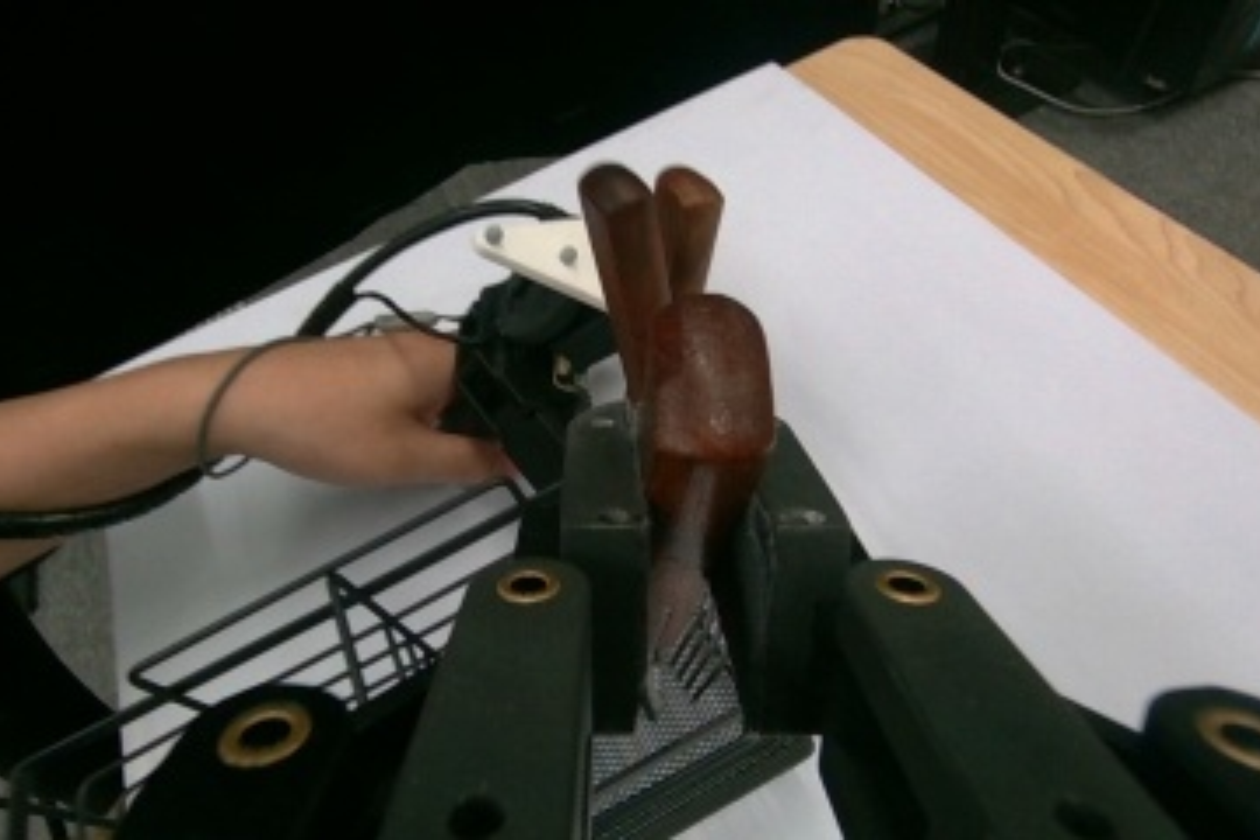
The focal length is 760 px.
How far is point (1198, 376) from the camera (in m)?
0.356
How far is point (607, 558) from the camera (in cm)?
7.7
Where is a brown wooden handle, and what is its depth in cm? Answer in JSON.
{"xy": [621, 211], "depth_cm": 13.5}
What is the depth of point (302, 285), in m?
0.472
